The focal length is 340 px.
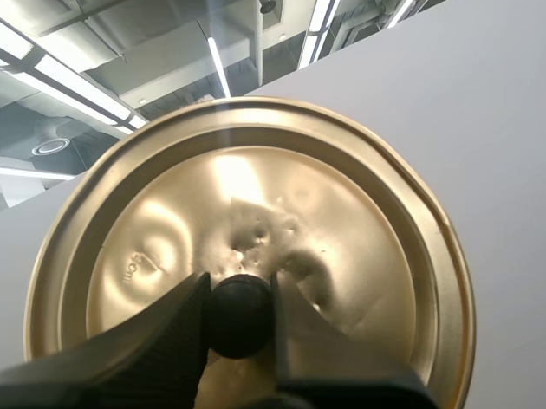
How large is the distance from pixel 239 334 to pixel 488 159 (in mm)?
258

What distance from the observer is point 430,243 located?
5.15 inches

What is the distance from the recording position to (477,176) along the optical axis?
0.888 feet

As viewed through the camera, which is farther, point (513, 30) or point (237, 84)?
point (237, 84)

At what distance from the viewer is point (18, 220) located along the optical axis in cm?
24.8

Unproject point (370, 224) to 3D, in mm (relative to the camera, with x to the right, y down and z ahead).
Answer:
(40, 8, 139)

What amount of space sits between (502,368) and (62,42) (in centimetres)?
217.9

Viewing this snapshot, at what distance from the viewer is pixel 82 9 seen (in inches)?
63.96

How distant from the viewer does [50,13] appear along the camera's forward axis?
1.578 metres

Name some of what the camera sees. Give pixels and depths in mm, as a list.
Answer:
- gold lid (341, 213): 140 mm

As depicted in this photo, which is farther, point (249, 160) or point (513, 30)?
point (513, 30)

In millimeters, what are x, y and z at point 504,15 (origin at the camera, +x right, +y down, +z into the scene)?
(210, -172, 298)

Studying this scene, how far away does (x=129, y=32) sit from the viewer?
6.063ft

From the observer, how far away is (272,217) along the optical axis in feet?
0.456

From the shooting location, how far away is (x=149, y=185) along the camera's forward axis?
0.145 meters

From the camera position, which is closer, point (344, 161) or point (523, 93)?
point (344, 161)

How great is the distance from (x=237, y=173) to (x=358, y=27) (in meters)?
3.008

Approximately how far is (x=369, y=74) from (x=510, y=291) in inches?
8.15
